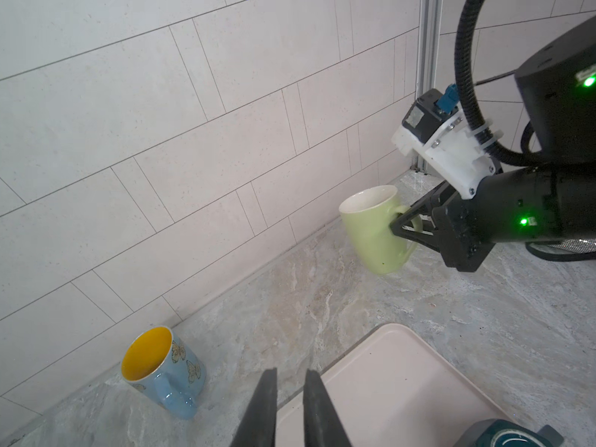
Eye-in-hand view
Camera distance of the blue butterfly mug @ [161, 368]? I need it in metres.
About 0.359 metres.
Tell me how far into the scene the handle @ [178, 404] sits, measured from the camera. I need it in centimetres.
About 34.8 centimetres.
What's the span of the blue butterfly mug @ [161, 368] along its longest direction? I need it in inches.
About 5.3 inches.
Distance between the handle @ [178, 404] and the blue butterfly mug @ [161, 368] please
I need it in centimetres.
About 5.2 centimetres.
